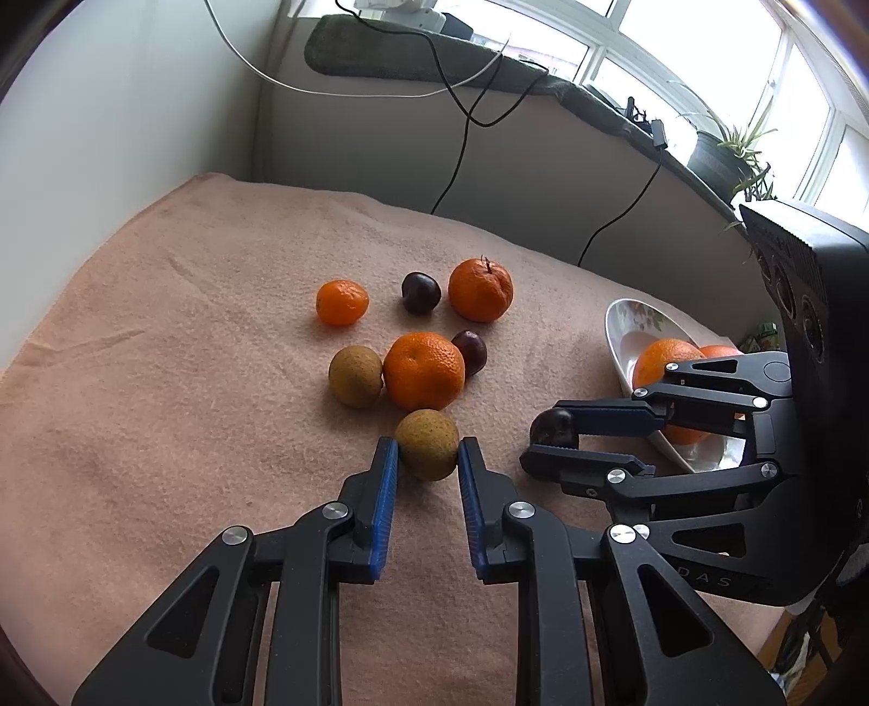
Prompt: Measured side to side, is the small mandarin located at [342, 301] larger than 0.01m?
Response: yes

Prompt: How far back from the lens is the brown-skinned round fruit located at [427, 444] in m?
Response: Maybe 0.120m.

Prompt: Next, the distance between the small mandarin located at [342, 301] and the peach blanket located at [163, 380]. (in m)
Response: It comes to 0.099m.

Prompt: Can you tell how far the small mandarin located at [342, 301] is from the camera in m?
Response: It's about 0.163m away.

